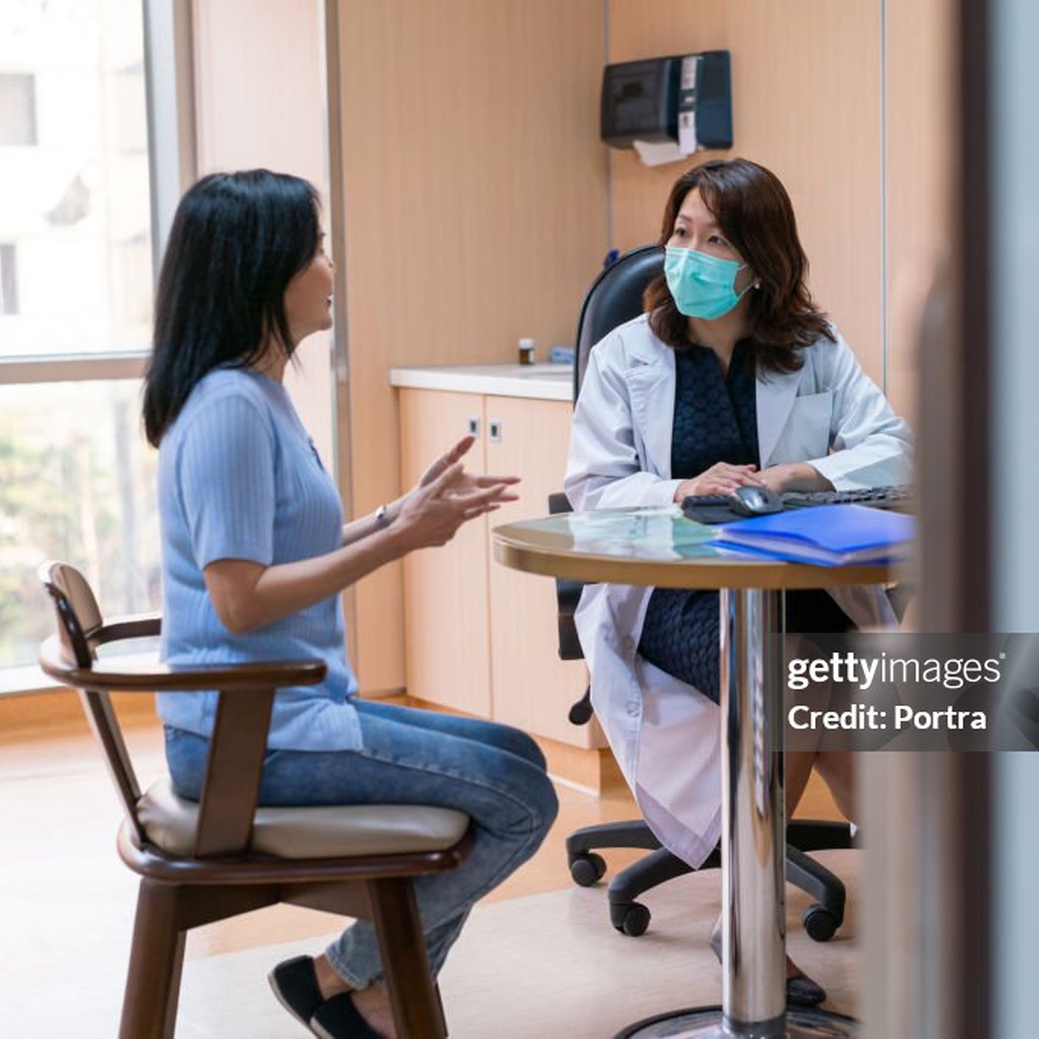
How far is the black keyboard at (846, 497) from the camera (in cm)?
216.7
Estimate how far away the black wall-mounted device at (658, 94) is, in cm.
405.9
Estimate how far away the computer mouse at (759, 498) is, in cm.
211.5
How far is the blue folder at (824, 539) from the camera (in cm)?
189.9
